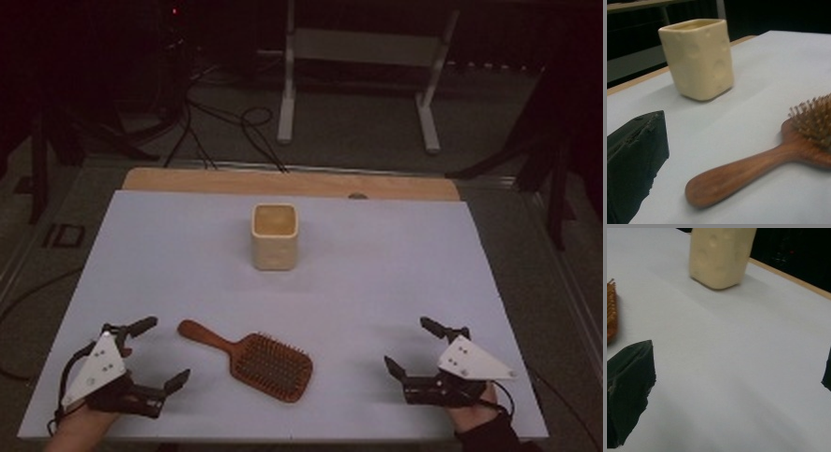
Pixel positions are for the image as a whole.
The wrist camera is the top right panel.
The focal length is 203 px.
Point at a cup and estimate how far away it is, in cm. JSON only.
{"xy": [696, 58], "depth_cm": 28.4}
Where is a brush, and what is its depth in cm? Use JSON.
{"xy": [810, 135], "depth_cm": 20.4}
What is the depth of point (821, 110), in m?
0.220
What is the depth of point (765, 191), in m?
0.180
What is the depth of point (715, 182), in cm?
17.3
